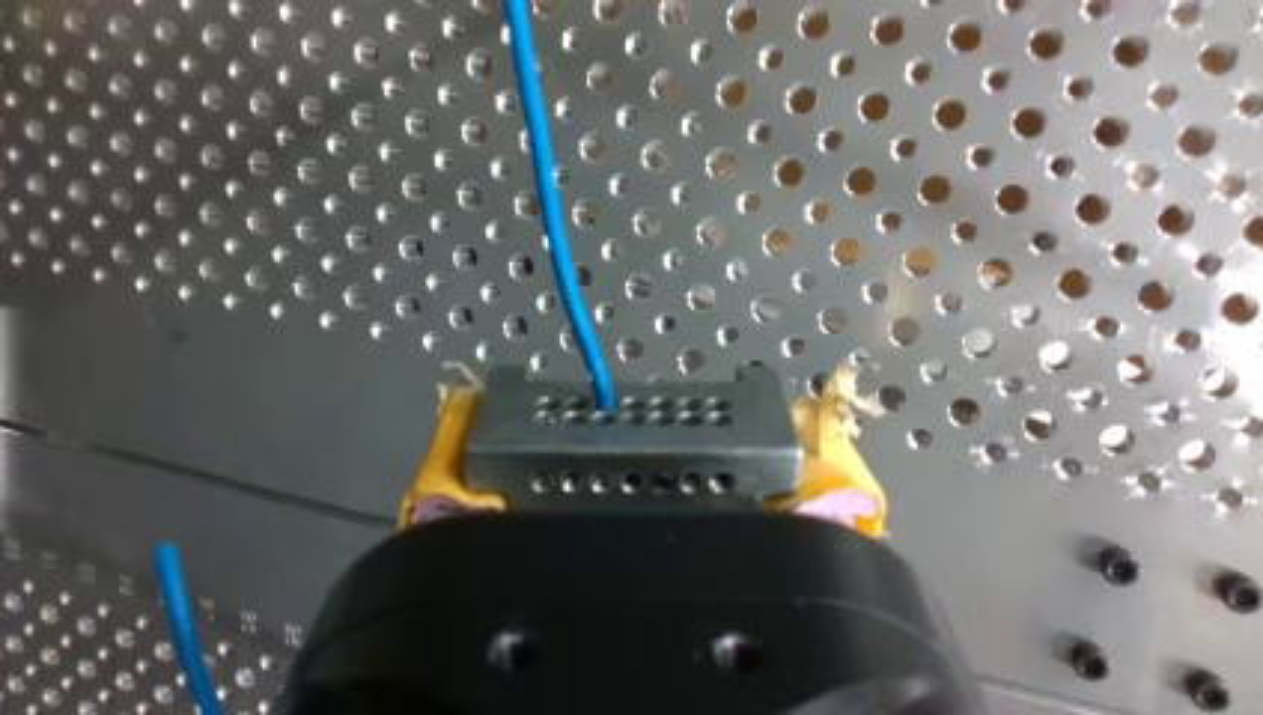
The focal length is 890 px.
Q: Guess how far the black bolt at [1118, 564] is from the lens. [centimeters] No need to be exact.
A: 25 centimetres
